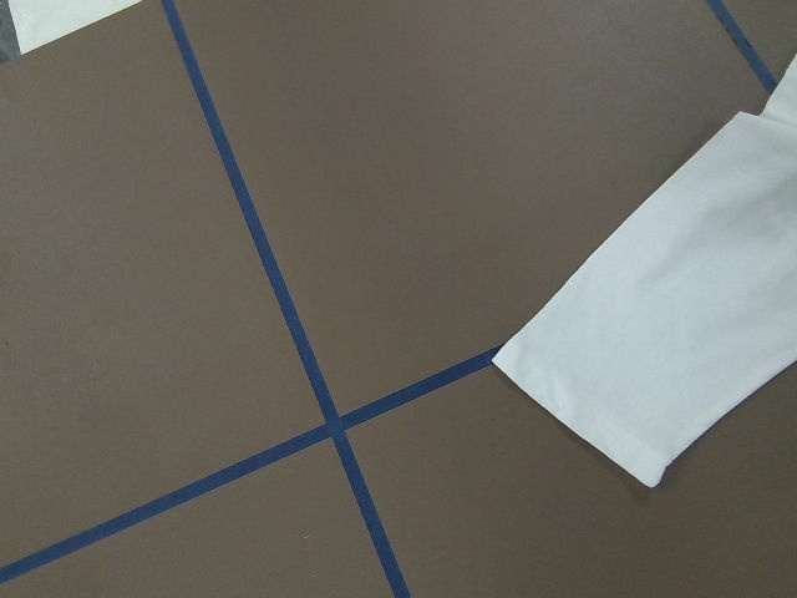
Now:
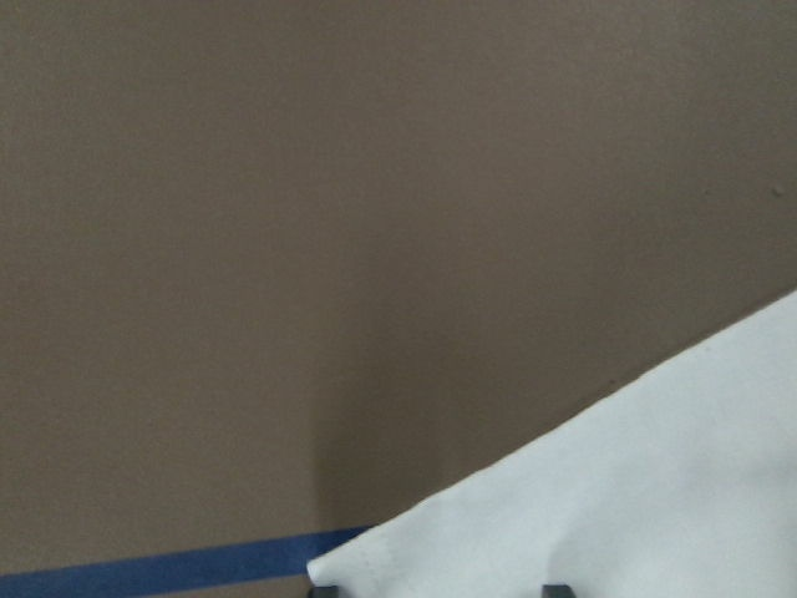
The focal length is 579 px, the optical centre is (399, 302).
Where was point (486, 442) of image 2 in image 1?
[538, 301]
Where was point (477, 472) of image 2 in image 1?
[539, 312]
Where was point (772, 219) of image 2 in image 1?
[614, 191]
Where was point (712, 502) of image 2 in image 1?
[632, 296]
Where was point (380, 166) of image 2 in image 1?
[468, 222]
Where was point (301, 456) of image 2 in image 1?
[475, 325]
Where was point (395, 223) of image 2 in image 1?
[479, 239]
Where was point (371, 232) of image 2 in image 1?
[472, 244]
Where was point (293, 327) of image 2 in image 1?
[457, 283]
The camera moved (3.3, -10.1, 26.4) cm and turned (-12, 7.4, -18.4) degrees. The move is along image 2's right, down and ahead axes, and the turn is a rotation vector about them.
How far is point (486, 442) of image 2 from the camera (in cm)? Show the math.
In image 1: (538, 301)
Lens distortion: small
Without the rotation = (538, 301) rotated by (12, -7.4, 18.4) degrees = (476, 214)
Shift in y = 214 - 442 = -228 px
Pixels from centre = 214 - 302 = -88 px
Depth = (focal length · move down - pixels from centre · move ahead) / shift = (579 · (-10.1) - (-88) · 26.4) / (-228) = (-5847.9 - (-2323.2)) / (-228) = -3524.7 / (-228) = 15.5 cm
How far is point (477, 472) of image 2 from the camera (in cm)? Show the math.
In image 1: (539, 312)
Lens distortion: small
Without the rotation = (539, 312) rotated by (12, -7.4, 18.4) degrees = (473, 224)
Shift in y = 224 - 472 = -248 px
Pixels from centre = 224 - 302 = -78 px
Depth = (focal length · move down - pixels from centre · move ahead) / shift = (579 · (-10.1) - (-78) · 26.4) / (-248) = (-5847.9 - (-2059.2)) / (-248) = -3788.7 / (-248) = 15.3 cm
